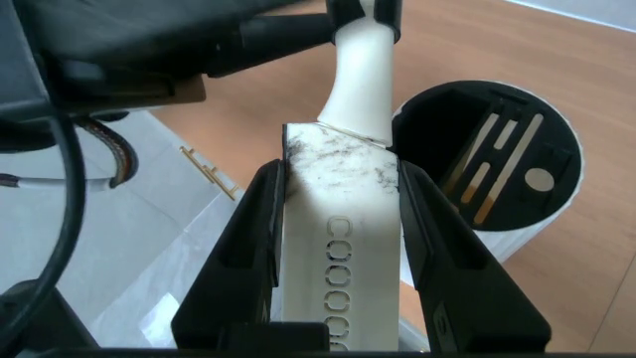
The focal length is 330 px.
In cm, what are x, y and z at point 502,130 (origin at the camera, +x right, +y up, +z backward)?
(15.8, 4.0, -27.3)

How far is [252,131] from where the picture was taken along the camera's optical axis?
60.3 centimetres

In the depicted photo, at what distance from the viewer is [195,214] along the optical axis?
1389 mm

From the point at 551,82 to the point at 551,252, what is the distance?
31.2cm

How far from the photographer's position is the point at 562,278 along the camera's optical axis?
0.391 m

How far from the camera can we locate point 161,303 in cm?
131.5

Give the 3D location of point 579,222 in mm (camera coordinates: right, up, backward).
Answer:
(348, -59, -421)

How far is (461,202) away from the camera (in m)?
0.253

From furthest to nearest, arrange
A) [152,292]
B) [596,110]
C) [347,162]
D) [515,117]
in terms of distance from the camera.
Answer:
[152,292] > [596,110] > [515,117] > [347,162]

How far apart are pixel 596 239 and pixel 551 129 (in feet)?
0.836

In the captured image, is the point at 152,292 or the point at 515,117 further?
the point at 152,292

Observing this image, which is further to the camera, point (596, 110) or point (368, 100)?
point (596, 110)

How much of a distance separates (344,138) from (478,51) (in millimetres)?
619

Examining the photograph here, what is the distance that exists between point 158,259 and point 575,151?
1508mm

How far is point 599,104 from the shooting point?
0.504 meters

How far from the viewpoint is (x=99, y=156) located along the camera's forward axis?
974 mm

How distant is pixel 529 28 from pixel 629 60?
0.171 metres

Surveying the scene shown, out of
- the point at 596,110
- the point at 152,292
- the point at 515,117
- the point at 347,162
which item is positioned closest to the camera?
the point at 347,162

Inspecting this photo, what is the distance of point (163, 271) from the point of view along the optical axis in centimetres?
136.2

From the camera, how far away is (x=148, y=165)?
1.107m

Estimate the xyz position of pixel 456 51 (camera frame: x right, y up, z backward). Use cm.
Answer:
(27.4, 24.8, -62.7)

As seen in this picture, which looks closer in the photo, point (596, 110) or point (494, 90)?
point (494, 90)

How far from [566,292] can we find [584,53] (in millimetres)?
442
